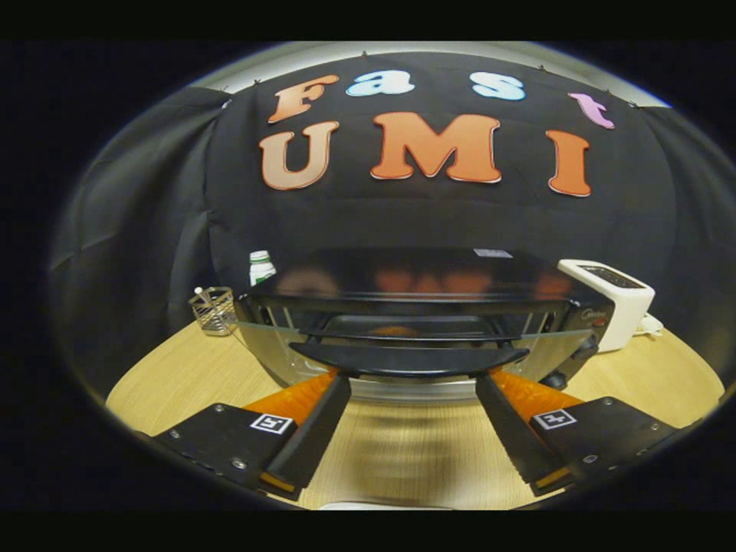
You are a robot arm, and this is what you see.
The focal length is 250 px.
Prompt: Estimate the extra distance from the camera to the spot at pixel (280, 119) compared with the white bottle at (260, 268). No need to be exact. Use a full sentence.
Response: The camera's distance to the spot at pixel (280, 119) is greater than its distance to the white bottle at (260, 268) by 6 inches.

Prompt: Quick one: depth of the white pop-up toaster at (616, 296)? No need to be exact. Use a full sentence.
Response: The z-distance from the camera to the white pop-up toaster at (616, 296) is 9 inches.

Prompt: Can you tell how far the spot at pixel (594, 218) is from the camera? No need to be exact. Use a full sentence.
Response: The depth of the spot at pixel (594, 218) is 19 inches.

Prompt: Distance, the white bottle at (260, 268) to the white pop-up toaster at (616, 296)? No need to be exact. Use a full sentence.
Response: The real-world distance between the white bottle at (260, 268) and the white pop-up toaster at (616, 296) is approximately 24 inches.

Prompt: Estimate the camera's range to the spot at pixel (233, 201). No need to be exact. Use a full sentence.
Response: The estimated depth of the spot at pixel (233, 201) from the camera is 30 inches.

Prompt: Quick one: depth of the spot at pixel (414, 140)? No need to be exact. Use a full sentence.
Response: The spot at pixel (414, 140) sits 22 inches from the camera.

Prompt: Can you estimate how far the spot at pixel (280, 119) is from the spot at pixel (594, 218)? No need to be exact. Use a full sentence.
Response: The distance from the spot at pixel (594, 218) to the spot at pixel (280, 119) is 40 inches.

Prompt: Checking: how far is the spot at pixel (576, 218) from my camera right now? No need to be exact. Use a full sentence.
Response: The camera is separated from the spot at pixel (576, 218) by 20 inches.

